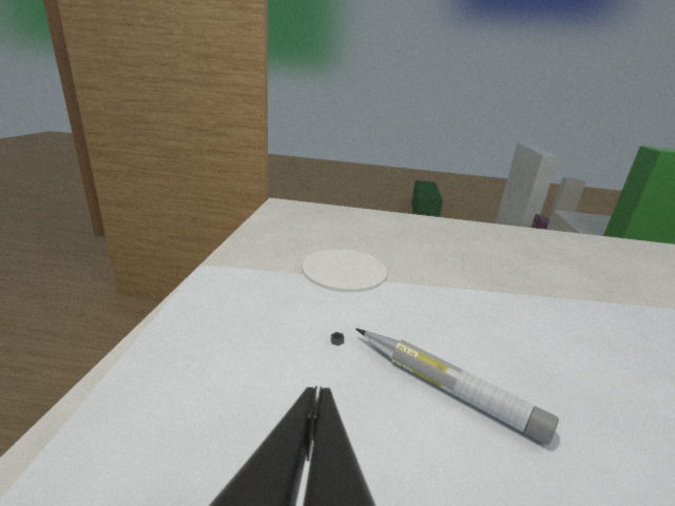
Not the pixel distance, the real one: how far is the coaster at (344, 270) from the marker at (468, 387)?
A. 8.9 centimetres
B. 17.8 centimetres
C. 2.2 centimetres
D. 4.4 centimetres
=> B
Pick the nearer of the coaster at (344, 270) and the nut at (336, 338).
A. the nut
B. the coaster
=> A
Relative to the camera, is the spot at pixel (399, 432) nearer than the spot at pixel (577, 311)?
A. No
B. Yes
=> B
Find the depth of the marker at (468, 387).
A. 23.3 centimetres
B. 11.0 centimetres
=> A
